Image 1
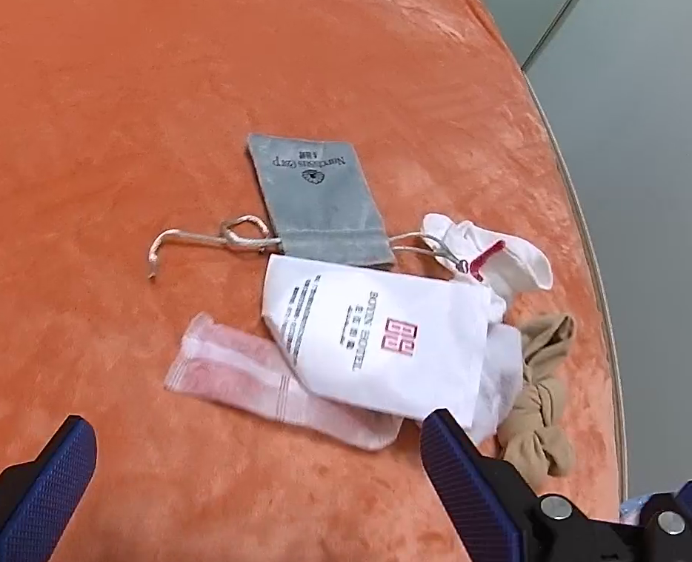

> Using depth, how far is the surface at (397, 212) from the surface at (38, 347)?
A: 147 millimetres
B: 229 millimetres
B
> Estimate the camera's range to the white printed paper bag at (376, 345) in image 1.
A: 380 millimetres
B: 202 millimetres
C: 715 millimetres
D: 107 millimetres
B
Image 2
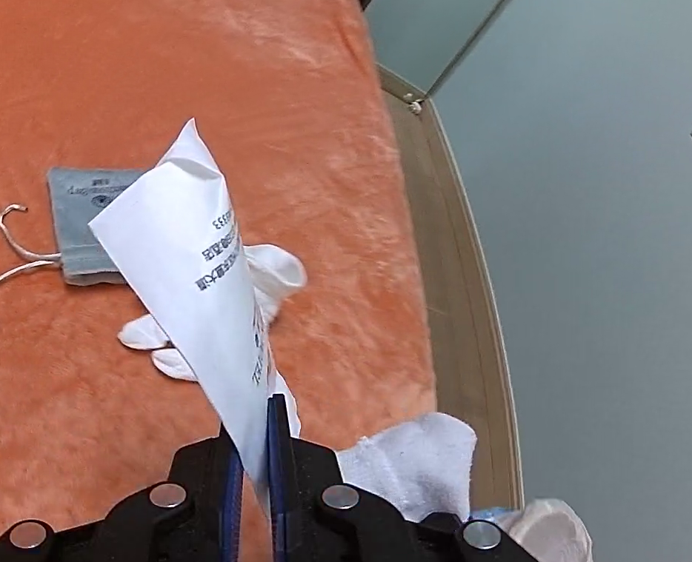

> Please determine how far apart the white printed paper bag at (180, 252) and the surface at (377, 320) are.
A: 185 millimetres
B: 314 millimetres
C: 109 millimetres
B
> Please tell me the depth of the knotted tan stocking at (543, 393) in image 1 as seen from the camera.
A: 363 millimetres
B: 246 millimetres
B
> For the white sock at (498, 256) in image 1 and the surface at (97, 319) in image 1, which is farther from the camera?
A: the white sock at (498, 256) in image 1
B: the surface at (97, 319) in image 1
A
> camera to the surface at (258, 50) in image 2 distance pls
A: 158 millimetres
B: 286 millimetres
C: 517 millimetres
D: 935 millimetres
C
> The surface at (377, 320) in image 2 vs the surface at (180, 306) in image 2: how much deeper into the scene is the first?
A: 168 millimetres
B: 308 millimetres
B
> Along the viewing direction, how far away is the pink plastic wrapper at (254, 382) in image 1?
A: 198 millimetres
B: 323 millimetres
A
